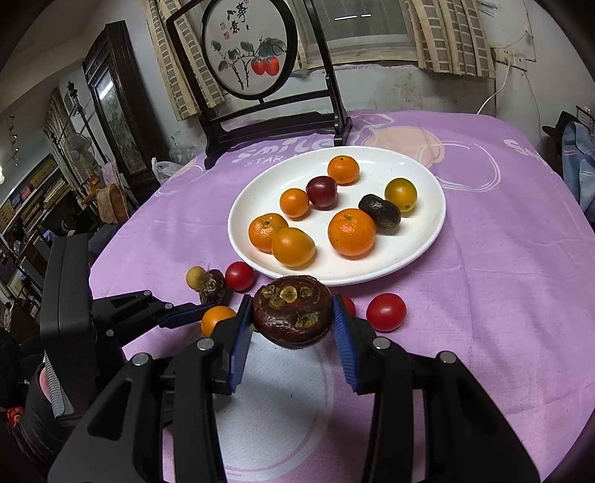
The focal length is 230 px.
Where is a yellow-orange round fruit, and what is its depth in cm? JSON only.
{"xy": [294, 249], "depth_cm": 20.5}
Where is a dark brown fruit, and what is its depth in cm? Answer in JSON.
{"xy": [292, 311], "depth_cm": 10.6}
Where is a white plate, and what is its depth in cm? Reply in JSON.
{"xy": [418, 230], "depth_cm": 21.4}
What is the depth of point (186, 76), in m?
0.423
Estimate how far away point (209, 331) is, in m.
0.174
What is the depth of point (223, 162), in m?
0.517
